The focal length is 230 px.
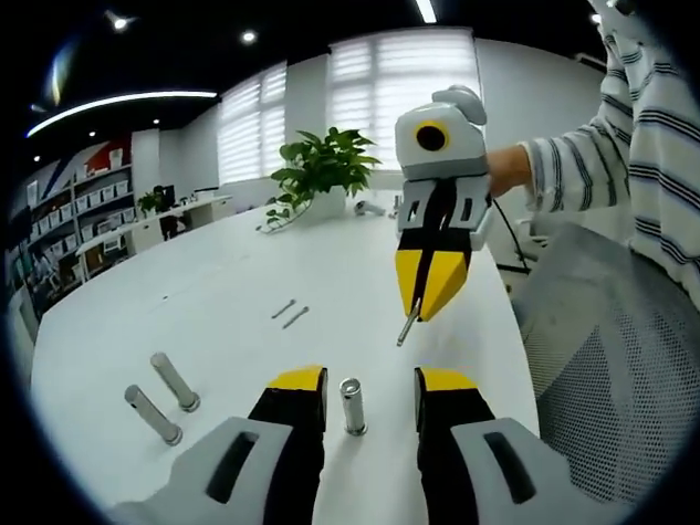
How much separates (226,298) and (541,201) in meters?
0.489

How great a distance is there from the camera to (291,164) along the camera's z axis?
0.833 meters

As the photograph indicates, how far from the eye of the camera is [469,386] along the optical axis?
0.075m

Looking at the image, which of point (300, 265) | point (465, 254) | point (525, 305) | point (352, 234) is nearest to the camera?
point (465, 254)

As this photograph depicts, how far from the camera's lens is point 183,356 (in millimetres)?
222

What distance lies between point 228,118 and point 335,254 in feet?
13.809

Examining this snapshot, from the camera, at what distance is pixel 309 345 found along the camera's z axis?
0.255 meters

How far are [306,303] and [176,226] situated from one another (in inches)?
153.59

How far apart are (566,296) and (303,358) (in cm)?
33.6

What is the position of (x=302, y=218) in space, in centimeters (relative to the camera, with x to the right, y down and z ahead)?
(-19.2, -17.8, 92.1)

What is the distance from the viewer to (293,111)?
2.554m

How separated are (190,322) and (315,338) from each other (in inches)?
8.09

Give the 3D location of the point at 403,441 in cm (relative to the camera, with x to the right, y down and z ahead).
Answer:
(3.8, 13.9, 13.9)

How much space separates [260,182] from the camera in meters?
3.200

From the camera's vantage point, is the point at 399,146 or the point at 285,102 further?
the point at 285,102

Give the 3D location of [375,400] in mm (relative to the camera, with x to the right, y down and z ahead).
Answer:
(21, 123, 181)

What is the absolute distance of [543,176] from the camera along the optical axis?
0.193 metres

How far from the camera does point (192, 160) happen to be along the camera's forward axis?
12.560ft

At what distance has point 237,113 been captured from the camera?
3.016 m

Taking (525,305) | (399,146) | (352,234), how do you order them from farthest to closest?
(352,234) > (525,305) > (399,146)

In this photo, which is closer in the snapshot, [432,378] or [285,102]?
[432,378]

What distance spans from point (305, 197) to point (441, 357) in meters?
0.696
